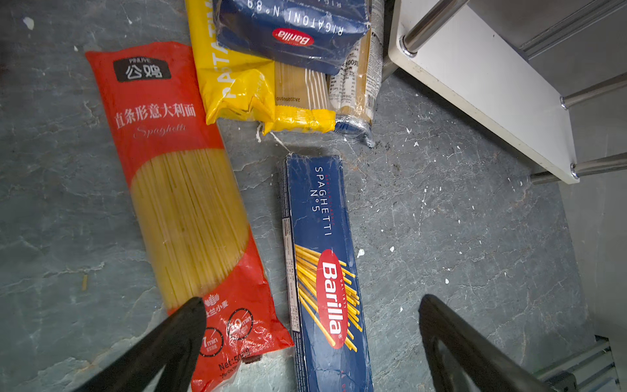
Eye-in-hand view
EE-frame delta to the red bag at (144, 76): left: 14.2cm, up: 8.2cm and forward: 14.7cm
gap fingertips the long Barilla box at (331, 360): 14.4cm
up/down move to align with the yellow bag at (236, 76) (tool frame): up: 8.1cm
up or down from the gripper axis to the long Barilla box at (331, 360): down
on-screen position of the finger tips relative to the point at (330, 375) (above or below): above
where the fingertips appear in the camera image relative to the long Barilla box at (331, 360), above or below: above
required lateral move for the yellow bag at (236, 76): left
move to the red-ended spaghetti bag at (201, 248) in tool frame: left: 9.1cm, down: 3.6cm and forward: 7.9cm
